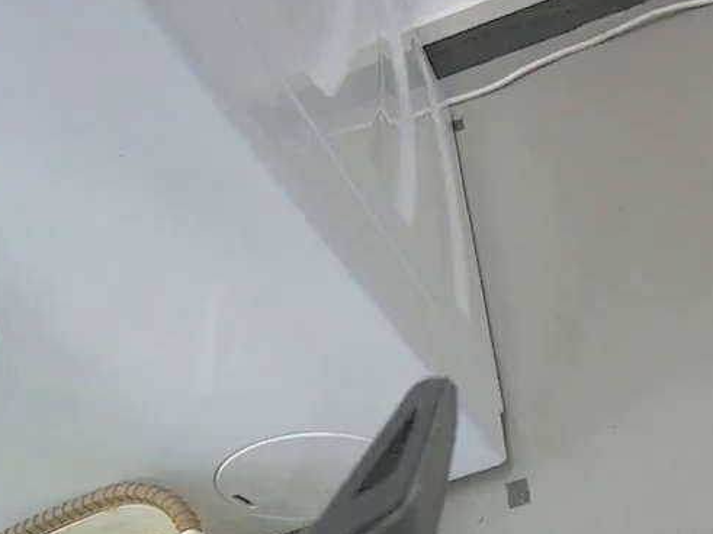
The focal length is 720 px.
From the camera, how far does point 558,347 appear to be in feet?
1.975

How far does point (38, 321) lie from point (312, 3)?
0.249 m

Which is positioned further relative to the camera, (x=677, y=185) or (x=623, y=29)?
(x=623, y=29)

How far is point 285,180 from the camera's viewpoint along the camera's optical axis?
1.137ft

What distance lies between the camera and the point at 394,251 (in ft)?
1.515

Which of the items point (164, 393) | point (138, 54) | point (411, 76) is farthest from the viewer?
point (411, 76)

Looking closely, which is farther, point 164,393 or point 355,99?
point 355,99

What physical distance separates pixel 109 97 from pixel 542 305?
0.415m

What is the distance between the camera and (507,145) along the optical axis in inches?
32.03

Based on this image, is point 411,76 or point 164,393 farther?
point 411,76

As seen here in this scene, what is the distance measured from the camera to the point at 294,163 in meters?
0.359

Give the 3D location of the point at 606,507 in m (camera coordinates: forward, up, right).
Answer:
(0.485, -0.170, 0.175)

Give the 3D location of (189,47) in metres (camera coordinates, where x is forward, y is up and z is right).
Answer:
(0.310, 0.077, -0.055)

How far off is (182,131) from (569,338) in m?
0.380

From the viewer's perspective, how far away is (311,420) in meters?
0.455

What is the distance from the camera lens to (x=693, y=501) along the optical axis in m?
0.454

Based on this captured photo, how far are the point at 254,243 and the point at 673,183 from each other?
45.7cm

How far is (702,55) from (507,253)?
12.38 inches

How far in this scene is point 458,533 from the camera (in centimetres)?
53.1

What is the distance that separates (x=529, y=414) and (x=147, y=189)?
0.345 m

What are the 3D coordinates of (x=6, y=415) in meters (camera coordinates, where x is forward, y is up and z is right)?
(0.444, -0.082, -0.180)

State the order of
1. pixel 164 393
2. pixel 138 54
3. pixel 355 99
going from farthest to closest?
pixel 355 99 → pixel 164 393 → pixel 138 54

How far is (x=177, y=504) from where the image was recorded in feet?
1.518
